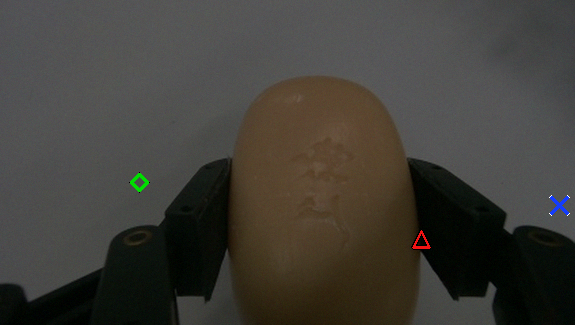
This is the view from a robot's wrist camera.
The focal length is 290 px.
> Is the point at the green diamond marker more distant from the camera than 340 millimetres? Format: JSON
{"estimate": false}
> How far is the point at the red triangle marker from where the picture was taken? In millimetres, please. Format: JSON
{"estimate_mm": 86}
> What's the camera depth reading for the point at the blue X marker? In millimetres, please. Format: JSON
{"estimate_mm": 143}
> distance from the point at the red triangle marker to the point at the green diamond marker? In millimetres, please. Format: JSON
{"estimate_mm": 124}
